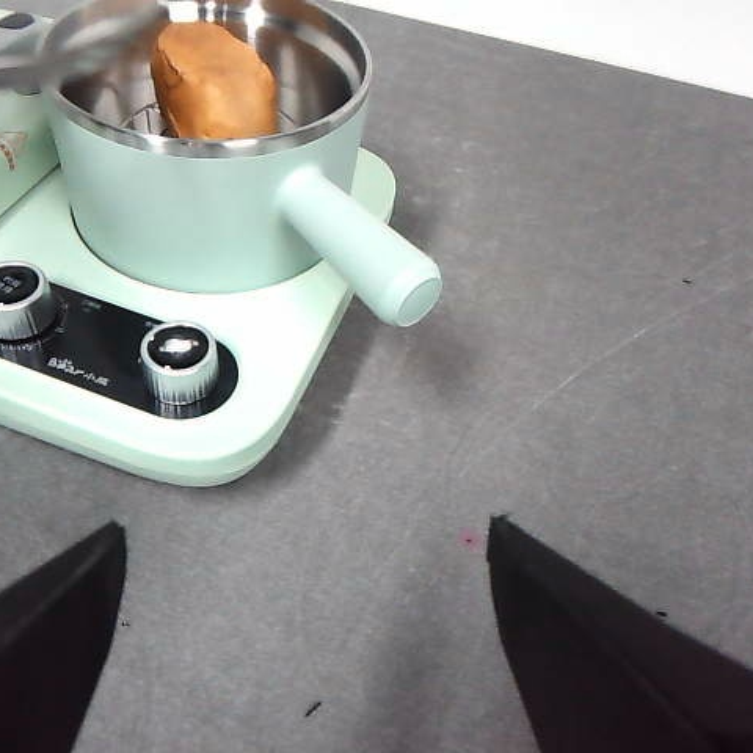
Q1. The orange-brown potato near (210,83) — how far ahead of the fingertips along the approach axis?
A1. Something like 26 cm.

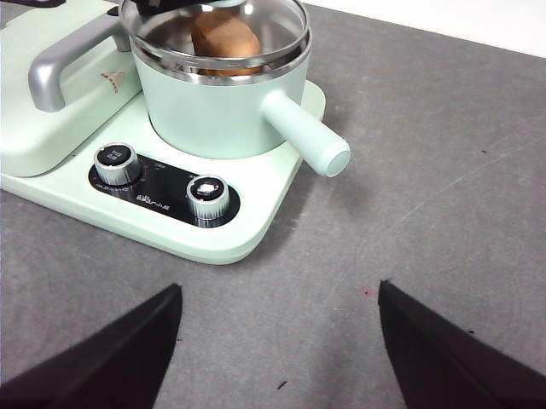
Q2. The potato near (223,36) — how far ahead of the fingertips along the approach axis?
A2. Something like 26 cm.

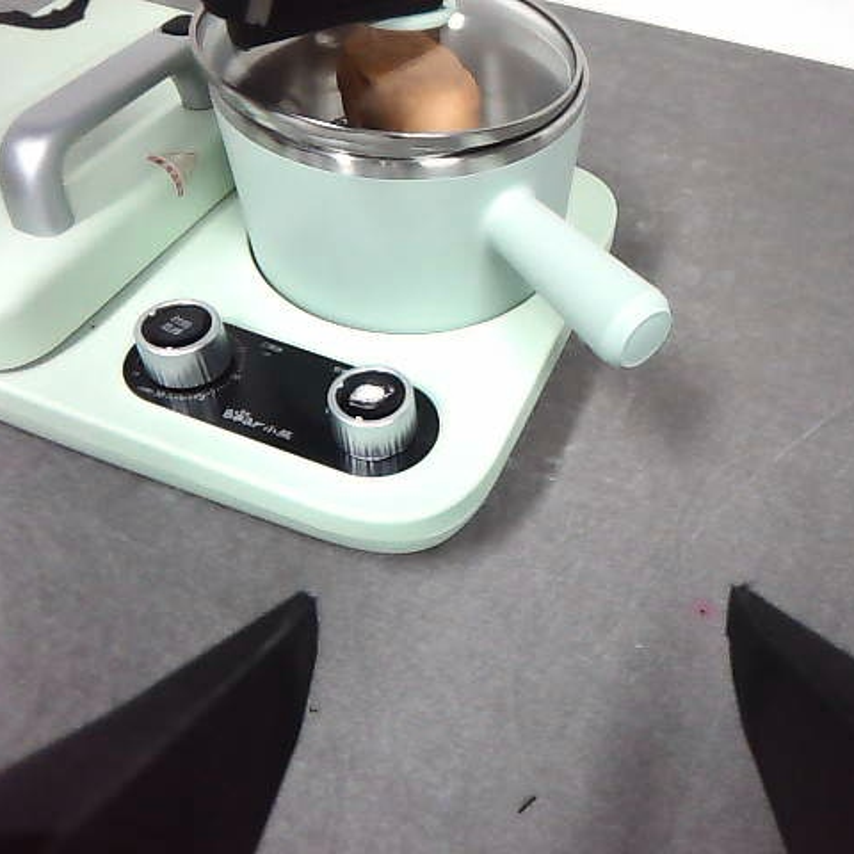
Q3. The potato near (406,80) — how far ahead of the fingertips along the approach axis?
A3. Something like 26 cm.

